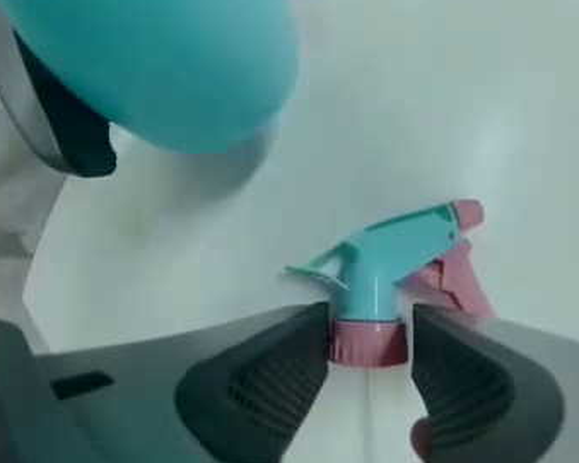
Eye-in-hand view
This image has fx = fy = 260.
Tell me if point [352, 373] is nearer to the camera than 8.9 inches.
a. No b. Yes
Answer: b
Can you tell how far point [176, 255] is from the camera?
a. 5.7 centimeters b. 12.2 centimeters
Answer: b
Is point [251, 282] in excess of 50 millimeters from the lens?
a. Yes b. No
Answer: a
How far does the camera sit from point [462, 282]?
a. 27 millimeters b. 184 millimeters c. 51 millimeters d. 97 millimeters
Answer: d
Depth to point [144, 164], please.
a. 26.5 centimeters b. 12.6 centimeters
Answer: b
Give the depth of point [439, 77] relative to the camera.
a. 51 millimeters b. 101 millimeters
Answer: b
